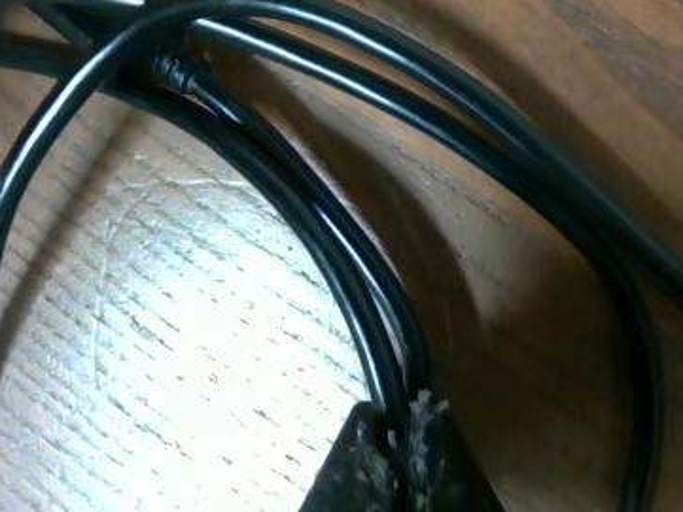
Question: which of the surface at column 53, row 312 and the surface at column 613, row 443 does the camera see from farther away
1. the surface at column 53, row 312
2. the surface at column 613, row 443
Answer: 1. the surface at column 53, row 312

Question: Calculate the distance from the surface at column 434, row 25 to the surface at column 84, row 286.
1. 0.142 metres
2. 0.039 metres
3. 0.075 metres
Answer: 3. 0.075 metres

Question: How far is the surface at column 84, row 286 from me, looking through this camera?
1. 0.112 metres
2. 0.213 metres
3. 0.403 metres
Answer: 1. 0.112 metres

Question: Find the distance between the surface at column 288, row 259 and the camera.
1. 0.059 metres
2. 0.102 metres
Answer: 2. 0.102 metres

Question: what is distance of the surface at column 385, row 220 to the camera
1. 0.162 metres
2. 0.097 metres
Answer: 2. 0.097 metres

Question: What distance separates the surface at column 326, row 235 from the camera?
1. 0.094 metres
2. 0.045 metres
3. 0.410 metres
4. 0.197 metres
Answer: 1. 0.094 metres

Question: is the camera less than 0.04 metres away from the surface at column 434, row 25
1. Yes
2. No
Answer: 2. No

